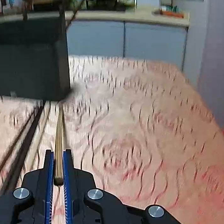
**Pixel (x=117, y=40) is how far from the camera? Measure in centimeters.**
Looks like 111.5 cm.

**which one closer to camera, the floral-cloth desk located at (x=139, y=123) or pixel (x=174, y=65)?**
Going with the floral-cloth desk located at (x=139, y=123).

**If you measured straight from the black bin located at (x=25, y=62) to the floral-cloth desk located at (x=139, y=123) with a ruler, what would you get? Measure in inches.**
~9.0 in

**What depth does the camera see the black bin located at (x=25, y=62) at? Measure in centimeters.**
The depth is 32.2 cm.

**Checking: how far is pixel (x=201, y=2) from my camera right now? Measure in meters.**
Estimated at 0.784 m.

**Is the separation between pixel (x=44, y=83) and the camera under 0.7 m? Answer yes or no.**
Yes.

